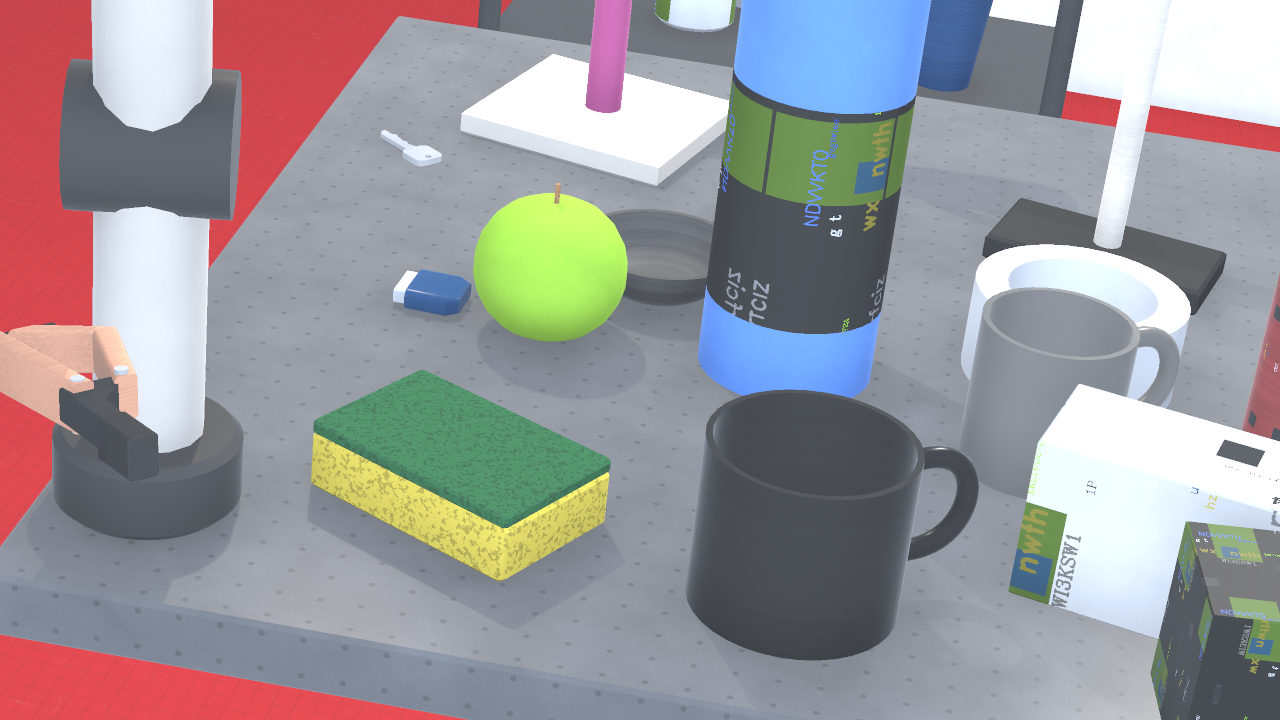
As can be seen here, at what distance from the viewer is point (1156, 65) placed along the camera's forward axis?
138.5 cm

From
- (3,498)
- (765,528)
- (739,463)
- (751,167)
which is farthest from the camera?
(3,498)

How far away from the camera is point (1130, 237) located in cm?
144.9

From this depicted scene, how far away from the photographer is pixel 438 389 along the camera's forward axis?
1172 mm

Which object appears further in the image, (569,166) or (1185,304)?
(569,166)

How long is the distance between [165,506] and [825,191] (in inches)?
13.49

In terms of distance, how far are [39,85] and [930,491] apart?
247.8 centimetres

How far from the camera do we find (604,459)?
1131 mm

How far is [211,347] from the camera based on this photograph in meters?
1.256

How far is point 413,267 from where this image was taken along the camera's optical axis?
135.7cm

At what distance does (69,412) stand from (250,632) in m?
0.277

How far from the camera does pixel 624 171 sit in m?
1.484

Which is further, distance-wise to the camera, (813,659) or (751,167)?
(751,167)

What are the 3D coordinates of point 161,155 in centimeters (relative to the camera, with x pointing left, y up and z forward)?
(19.0, 8.1, 102.3)

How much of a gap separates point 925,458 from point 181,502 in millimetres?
315

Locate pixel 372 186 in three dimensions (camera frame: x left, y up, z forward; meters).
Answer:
(0.150, 0.097, 1.443)

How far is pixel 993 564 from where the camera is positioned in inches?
45.30

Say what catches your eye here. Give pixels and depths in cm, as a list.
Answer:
- bowl [664, 255]: 138.5 cm
- mug [1043, 380]: 117.7 cm
